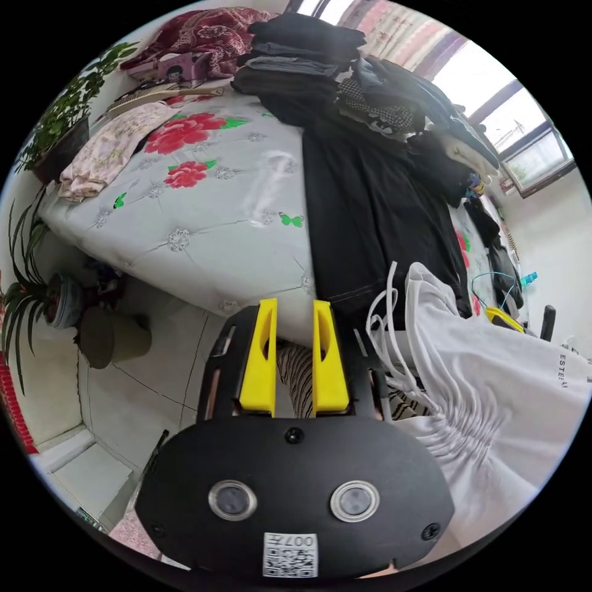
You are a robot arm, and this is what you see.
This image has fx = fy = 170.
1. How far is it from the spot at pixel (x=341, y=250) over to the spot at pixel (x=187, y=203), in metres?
0.250 metres
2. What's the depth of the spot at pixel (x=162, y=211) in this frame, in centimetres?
19.5 centimetres
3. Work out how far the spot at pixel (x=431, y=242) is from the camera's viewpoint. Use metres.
0.310 metres
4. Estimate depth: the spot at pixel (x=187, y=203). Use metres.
0.209 metres
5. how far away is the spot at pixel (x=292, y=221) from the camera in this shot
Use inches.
9.7 inches
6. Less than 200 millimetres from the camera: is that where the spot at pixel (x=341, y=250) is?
no
